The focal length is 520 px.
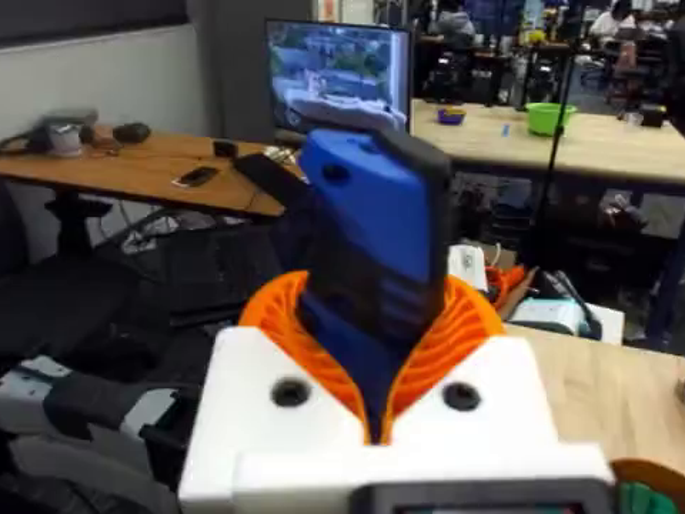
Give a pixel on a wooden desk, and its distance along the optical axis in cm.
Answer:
(130,169), 180.9 cm

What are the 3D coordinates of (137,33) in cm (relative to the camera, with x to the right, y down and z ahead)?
(-102.1, -111.7, 262.4)

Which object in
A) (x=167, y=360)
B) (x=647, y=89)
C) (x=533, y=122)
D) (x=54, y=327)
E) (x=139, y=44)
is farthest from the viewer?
(x=647, y=89)

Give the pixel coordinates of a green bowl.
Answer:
(551, 117)

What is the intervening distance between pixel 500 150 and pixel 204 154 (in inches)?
48.28

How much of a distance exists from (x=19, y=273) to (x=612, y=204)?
2.712 metres

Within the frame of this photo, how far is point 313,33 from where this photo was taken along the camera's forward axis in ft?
5.031

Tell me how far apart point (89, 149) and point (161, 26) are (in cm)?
112.8

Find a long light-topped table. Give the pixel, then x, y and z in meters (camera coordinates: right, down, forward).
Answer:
(581, 143), at (1.096, -0.521, 2.354)

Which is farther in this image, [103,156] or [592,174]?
[592,174]

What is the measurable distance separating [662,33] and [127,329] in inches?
255.59

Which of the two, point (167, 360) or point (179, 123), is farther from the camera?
point (179, 123)

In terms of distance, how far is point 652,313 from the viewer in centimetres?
224.3

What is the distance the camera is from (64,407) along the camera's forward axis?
49.6cm

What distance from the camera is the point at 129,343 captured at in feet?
6.838

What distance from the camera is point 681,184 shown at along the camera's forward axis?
202.3cm

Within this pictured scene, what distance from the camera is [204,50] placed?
124.34 inches

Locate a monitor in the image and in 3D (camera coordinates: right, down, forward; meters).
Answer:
[334, 76], at (-0.023, -0.538, 1.547)

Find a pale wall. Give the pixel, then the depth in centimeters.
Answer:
[39,79], 217.0 centimeters

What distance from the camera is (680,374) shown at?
855 mm

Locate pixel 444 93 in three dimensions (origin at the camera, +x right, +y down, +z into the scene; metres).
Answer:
(0.573, -0.918, 2.902)

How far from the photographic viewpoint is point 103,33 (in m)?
2.418
